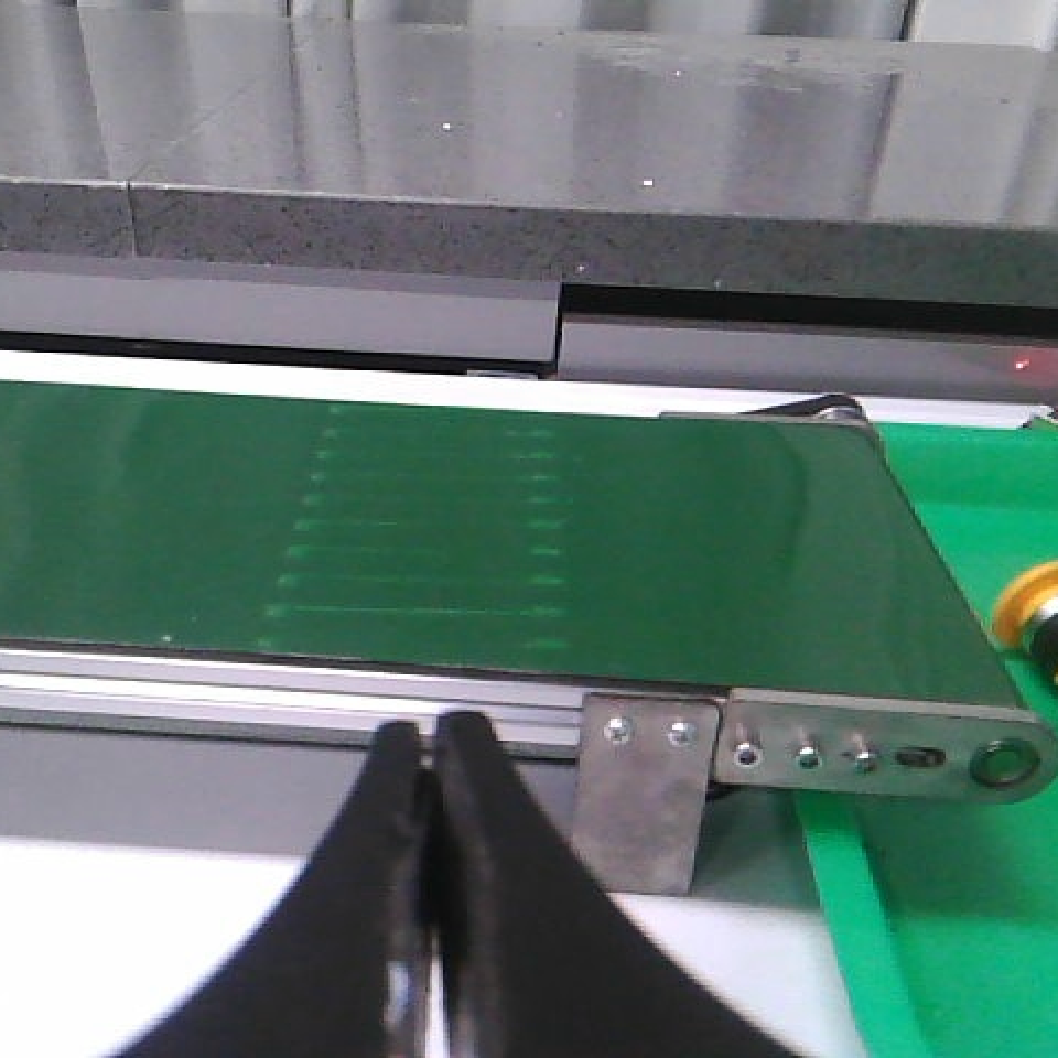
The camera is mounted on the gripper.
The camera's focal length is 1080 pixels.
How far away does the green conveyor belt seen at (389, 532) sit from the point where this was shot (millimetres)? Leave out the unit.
326

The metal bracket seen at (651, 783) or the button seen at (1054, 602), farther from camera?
button

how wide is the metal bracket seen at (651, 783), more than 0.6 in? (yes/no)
Yes.

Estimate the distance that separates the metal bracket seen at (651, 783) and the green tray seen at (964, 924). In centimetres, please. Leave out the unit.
9.4

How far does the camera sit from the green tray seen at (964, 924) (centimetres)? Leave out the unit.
29.0

